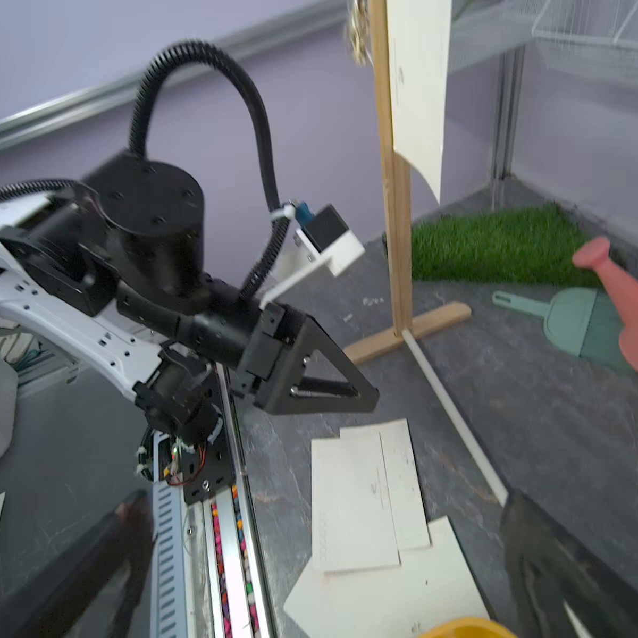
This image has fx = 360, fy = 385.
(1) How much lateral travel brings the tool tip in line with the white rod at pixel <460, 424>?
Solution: Just about 16.9 cm to the right.
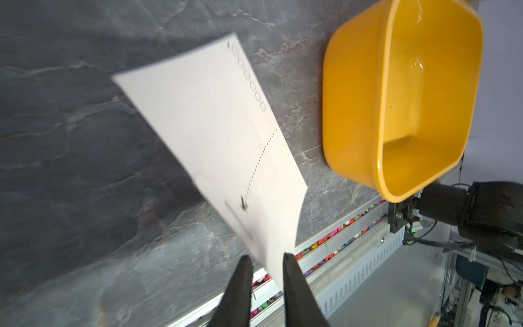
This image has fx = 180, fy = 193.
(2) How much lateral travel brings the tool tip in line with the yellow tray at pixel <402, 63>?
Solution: Just about 19.1 cm to the right.
